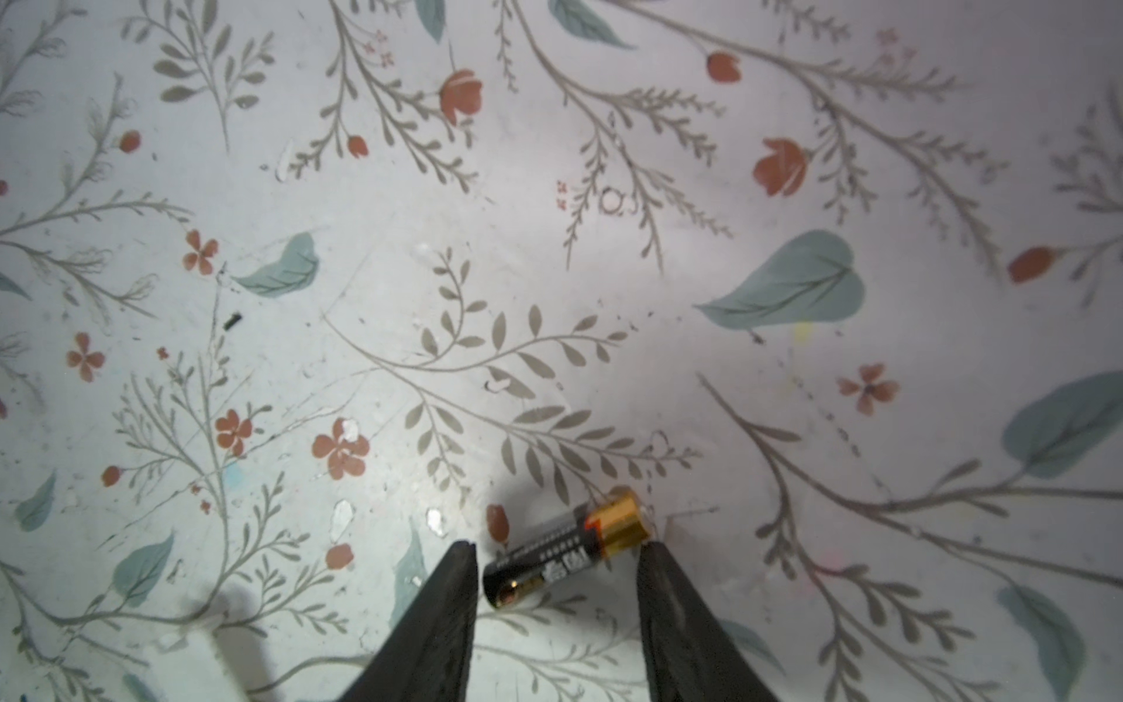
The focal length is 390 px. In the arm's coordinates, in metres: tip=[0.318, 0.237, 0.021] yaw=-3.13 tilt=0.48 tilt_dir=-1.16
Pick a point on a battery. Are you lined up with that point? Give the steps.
Battery: pixel (606, 527)
Where the gripper would land: (553, 564)
Offset right in the picture: about 0.013 m
Offset up in the picture: about 0.009 m
Picture right, in the arm's axes = (cos(yaw), sin(yaw)) = (cos(-3.13), sin(-3.13)) = (-1.000, -0.012)
Picture up, in the arm's axes = (-sin(yaw), cos(yaw)) = (0.012, -1.000)
Move = offset right * picture right + offset up * picture up = 0.013 * (-1.000, -0.012) + 0.009 * (0.012, -1.000) = (-0.013, -0.009) m
New position = tip + move = (0.318, 0.237) + (-0.013, -0.009) = (0.305, 0.228) m
Length of the move = sqrt((-0.013)^2 + (-0.009)^2) = 0.016 m
Lined up (within 0.02 m)? 0.016 < 0.02, so yes
